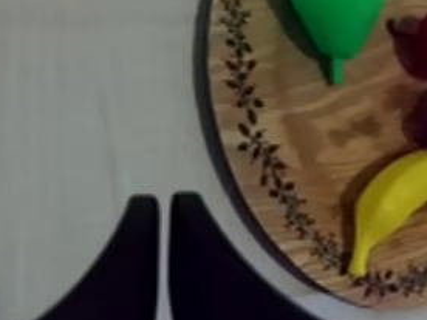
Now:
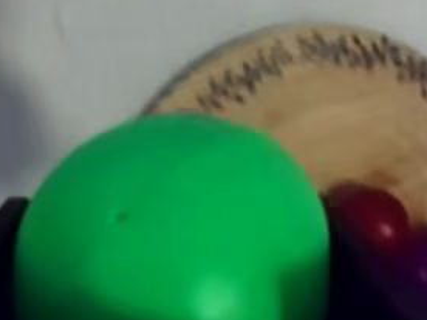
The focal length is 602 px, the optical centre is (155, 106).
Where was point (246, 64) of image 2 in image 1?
out of view
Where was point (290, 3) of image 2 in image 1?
out of view
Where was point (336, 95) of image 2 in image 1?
out of view
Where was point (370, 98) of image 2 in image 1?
out of view
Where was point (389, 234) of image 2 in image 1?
out of view
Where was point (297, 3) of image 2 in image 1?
out of view
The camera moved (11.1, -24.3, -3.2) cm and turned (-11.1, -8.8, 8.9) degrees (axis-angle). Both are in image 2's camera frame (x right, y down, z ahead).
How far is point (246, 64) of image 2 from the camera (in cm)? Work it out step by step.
In image 1: out of view, so can't triangulate
Depth by eye ≈ 40.0 cm
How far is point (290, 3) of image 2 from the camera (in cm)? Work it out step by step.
In image 1: out of view, so can't triangulate
Depth by eye ≈ 42.0 cm
